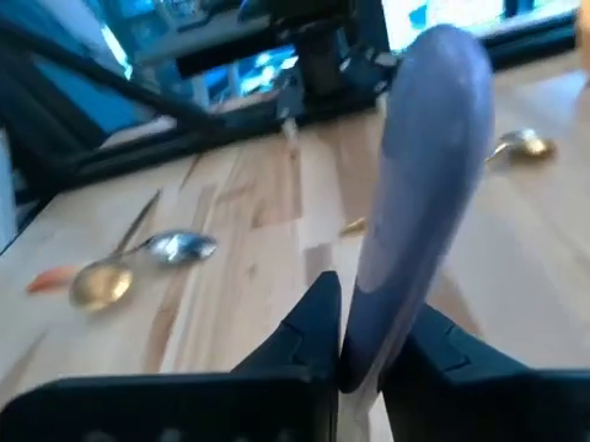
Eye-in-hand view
Q1. If I drew a straight line from the surface at [128, 149] to the surface at [124, 230], how long would it be?
A1. Approximately 17.6 centimetres.

Q2. How far back from the lens is the surface at [101, 232]?
A2. Approximately 39.5 centimetres.

Q3. distance from camera to the surface at [124, 230]?
A3. Approximately 38.6 centimetres.

